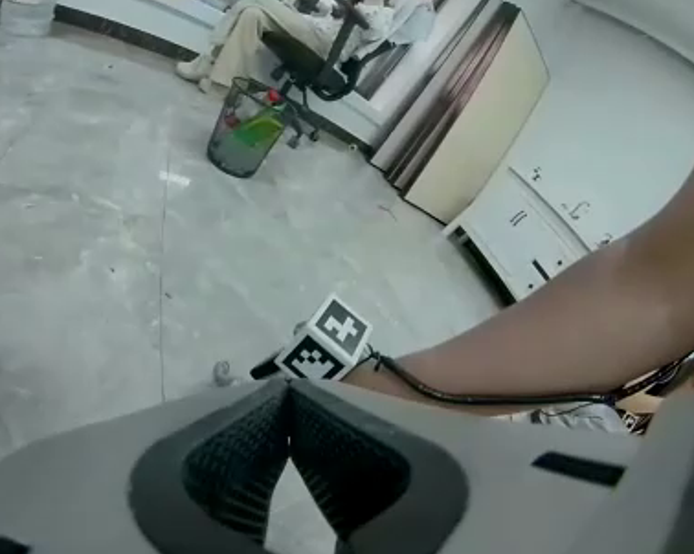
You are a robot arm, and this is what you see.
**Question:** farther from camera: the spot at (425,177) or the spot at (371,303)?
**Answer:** The spot at (425,177)

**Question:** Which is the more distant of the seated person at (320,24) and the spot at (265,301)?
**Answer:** The seated person at (320,24)

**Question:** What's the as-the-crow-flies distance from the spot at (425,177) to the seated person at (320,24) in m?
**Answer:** Approx. 1.4 m

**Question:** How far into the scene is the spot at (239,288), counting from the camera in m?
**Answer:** Approx. 0.6 m

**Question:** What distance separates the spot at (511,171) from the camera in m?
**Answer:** Approx. 2.1 m

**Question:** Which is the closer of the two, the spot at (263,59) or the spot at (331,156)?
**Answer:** The spot at (263,59)

